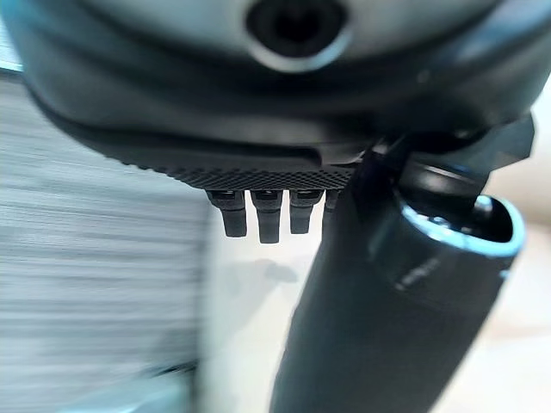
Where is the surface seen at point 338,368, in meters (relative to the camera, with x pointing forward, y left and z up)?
(0.078, -0.015, -0.045)

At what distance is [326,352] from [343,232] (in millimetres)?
38

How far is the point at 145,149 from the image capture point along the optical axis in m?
0.06

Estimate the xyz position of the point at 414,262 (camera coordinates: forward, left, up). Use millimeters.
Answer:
(60, -29, -11)

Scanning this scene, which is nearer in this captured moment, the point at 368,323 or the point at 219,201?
the point at 368,323

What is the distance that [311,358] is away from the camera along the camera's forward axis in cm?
8.3

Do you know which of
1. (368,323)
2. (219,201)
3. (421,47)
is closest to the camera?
(421,47)

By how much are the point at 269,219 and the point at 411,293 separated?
92mm

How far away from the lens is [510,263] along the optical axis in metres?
0.06

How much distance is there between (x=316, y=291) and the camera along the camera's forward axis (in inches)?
3.20

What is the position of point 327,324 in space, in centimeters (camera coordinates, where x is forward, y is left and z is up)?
(7.7, -1.2, -3.2)

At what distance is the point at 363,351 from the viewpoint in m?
0.07

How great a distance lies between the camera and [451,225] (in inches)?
2.47

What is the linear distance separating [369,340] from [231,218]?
0.326ft

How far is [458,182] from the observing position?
6.0 centimetres

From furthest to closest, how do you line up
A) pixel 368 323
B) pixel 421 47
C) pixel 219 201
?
pixel 219 201 > pixel 368 323 > pixel 421 47

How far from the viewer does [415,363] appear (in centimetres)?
7.1

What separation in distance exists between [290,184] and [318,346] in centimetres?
5.3

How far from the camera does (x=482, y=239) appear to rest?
61 mm

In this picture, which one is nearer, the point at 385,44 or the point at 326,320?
the point at 385,44

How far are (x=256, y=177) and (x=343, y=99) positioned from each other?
0.04 m

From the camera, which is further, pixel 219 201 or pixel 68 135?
pixel 219 201

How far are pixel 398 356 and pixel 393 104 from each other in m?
0.06
